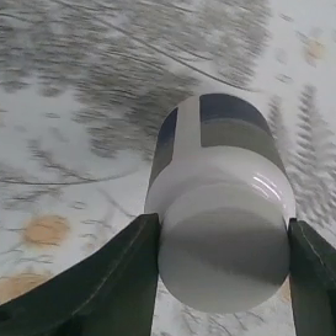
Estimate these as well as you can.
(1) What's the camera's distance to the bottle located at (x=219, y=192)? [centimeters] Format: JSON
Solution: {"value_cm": 13.5}
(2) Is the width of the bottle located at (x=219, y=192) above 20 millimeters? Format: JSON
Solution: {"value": true}
